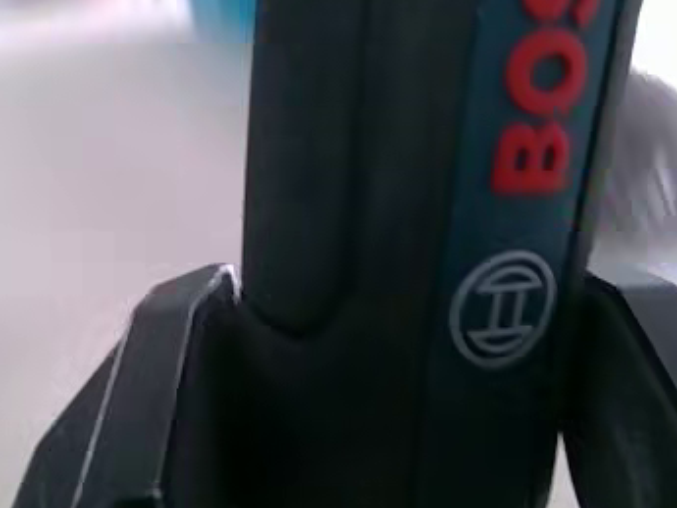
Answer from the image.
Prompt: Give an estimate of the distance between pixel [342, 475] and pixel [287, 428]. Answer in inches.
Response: 0.3 inches

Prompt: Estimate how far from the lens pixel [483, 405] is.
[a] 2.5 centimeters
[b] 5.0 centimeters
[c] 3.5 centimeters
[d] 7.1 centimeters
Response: d

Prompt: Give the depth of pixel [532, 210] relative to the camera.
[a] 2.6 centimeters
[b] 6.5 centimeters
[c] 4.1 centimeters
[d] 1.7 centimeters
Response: b

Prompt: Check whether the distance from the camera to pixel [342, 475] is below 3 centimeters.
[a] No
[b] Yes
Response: a

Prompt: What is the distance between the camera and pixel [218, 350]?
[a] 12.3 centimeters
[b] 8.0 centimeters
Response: b

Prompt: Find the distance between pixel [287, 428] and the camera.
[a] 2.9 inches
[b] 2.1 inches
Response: a

